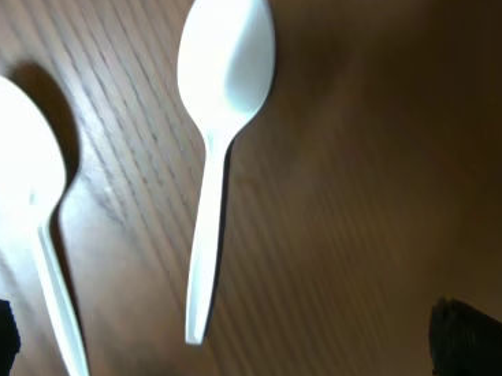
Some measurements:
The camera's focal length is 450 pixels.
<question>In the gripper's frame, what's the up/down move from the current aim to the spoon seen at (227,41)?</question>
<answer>Up: 4 cm.</answer>
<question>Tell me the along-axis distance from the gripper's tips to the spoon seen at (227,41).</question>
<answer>~11 cm.</answer>
